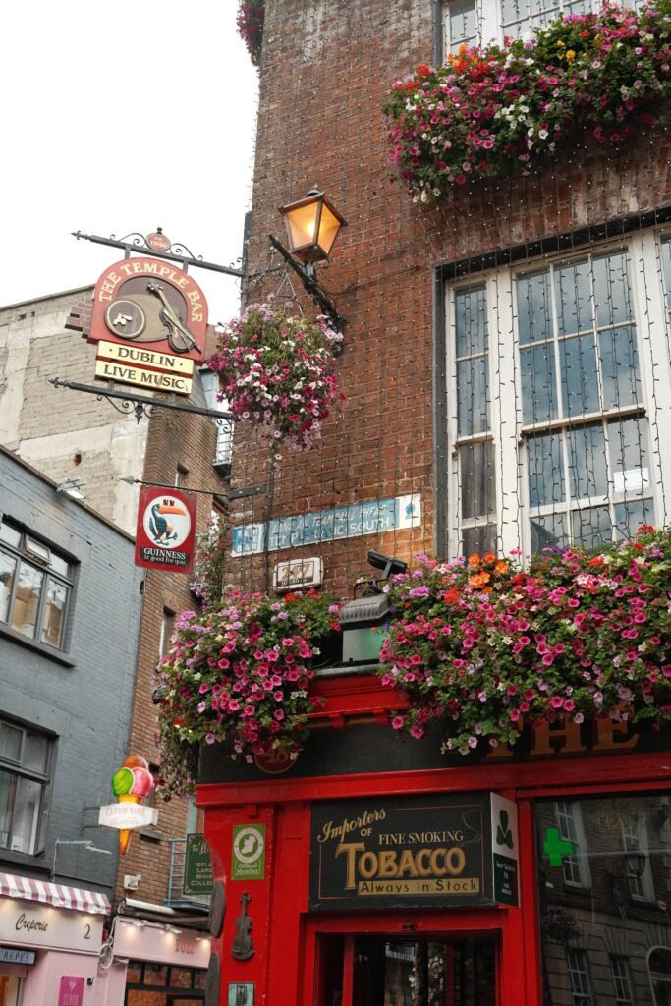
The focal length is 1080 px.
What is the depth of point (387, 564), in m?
8.422
